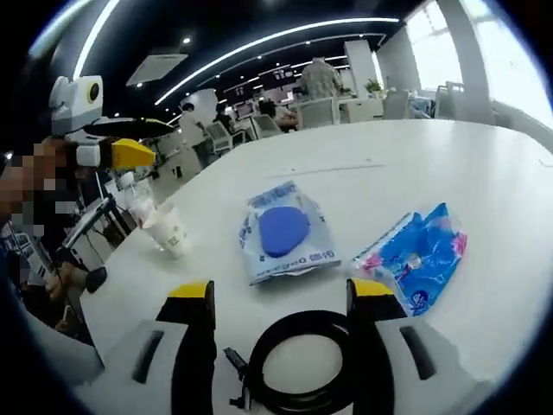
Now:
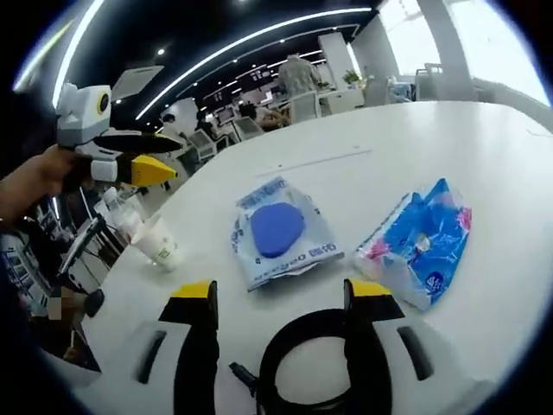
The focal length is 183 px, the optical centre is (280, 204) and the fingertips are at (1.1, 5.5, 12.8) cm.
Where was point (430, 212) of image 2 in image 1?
[426, 233]
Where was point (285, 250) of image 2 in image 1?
[288, 251]
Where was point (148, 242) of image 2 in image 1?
[159, 229]
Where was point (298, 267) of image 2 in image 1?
[298, 268]
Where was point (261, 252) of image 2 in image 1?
[266, 250]
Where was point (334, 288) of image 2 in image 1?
[328, 292]
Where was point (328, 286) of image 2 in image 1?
[323, 289]
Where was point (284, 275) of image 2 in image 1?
[284, 275]
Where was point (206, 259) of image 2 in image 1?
[213, 251]
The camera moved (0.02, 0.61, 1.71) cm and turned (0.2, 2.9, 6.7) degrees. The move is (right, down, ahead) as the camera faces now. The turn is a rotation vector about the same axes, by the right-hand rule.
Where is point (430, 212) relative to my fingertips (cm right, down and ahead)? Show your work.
Match in image 1: (426, 233)
Lens distortion: large, but it has little effect on this depth
With the camera's turn undone = (426, 233) rotated by (-0.2, -2.9, -6.7) degrees = (414, 216)
Parallax in x = 414 − 430 = -16 px
Pixels from centre = 414 − 280 = 134 px
Depth = (focal length × move right − pixels from centre × move ahead) ÷ parallax = (183 × 0.02 − 134 × 1.71) ÷ (-16) = (3.66 − 229.14) ÷ (-16) = -225.48 ÷ (-16) = 14.1 cm
Right of the camera ≈ 15.5 cm
Down from the camera ≈ 0.8 cm
From the fingertips = (right, down, depth) − fingertips = (15.5, 0.8, 14.1) − (1.1, 5.5, 12.8) = (14.4, -4.7, 1.3) cm
Would closing now pinch that exact spot? no
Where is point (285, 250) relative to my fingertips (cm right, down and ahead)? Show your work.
Match in image 1: (288, 251)
Lens distortion: small
With the camera's turn undone = (288, 251) rotated by (-0.2, -2.9, -6.7) degrees = (284, 251)
Parallax in x = 284 − 285 = -1 px, too small to triangulate
Depth ≈ 21.2 cm
Right of the camera ≈ 0.6 cm
Down from the camera ≈ 5.5 cm
From the fingertips = (right, down, depth) − fingertips = (0.6, 5.5, 21.2) − (1.1, 5.5, 12.8) = (-0.5, 0.0, 8.4) cm
Would closing now pinch that exact spot? no
